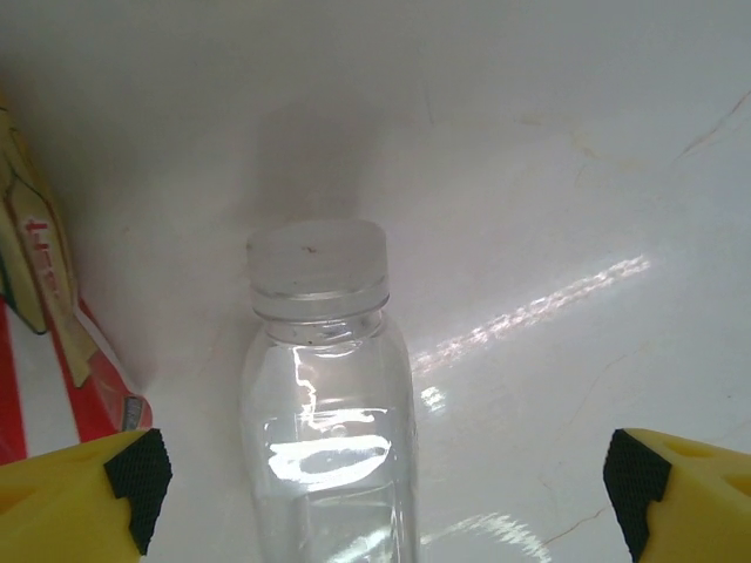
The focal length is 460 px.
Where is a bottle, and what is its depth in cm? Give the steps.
Pixel: (330, 439)
Endpoints: (242, 394), (411, 390)
Size in the image = sqrt((411 - 242)^2 + (394 - 390)^2) = 169 px
True size: about 6.9 cm
Depth = focal length * true size / size in the image = 460 * 6.9 / 169 = 18.8 cm
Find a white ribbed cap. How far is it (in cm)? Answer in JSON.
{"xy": [317, 270], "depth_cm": 11.5}
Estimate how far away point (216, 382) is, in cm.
18.4
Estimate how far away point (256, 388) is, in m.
0.185
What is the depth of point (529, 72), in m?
0.159
